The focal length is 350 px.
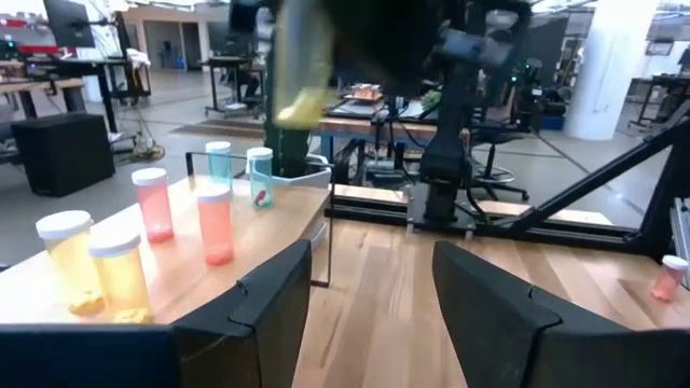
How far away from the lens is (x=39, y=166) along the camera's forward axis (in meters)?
2.575

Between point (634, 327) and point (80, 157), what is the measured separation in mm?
3439

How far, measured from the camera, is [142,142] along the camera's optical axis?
371.2 cm

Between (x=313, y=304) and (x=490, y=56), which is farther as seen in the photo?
(x=313, y=304)

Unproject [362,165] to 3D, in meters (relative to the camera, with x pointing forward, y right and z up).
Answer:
(2.892, 0.129, 0.260)

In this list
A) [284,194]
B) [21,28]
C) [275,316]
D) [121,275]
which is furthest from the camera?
[21,28]

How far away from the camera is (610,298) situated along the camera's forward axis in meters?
0.488

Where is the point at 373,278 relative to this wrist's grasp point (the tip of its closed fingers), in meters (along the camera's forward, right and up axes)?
(0.403, 0.029, -0.101)

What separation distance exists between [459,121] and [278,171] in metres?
0.323

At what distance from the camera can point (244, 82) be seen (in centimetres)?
538.6

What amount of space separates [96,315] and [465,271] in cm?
23.8

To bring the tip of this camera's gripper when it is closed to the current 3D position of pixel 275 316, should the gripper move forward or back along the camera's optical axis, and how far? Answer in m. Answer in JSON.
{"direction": "back", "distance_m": 0.045}

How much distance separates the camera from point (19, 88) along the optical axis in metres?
2.641

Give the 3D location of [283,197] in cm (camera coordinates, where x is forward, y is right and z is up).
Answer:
(41.2, -7.5, -0.1)

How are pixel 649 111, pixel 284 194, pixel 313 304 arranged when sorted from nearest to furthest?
pixel 284 194
pixel 313 304
pixel 649 111

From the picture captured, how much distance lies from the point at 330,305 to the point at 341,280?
0.186ft

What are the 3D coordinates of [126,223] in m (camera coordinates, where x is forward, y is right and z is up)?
(0.335, -0.213, -0.026)

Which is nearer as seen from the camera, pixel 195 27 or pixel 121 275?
pixel 121 275

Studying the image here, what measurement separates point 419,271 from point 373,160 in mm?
2609

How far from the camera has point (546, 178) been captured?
10.641 ft

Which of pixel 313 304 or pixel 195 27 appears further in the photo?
pixel 195 27

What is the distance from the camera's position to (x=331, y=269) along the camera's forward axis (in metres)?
0.530

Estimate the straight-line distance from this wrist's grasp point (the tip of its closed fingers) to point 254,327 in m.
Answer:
0.058

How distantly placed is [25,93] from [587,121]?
19.595 feet

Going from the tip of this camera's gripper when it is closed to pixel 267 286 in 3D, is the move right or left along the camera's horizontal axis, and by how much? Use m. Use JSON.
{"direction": "left", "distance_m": 0.027}

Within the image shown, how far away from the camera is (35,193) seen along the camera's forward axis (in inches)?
105.72

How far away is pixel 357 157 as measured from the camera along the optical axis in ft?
9.256
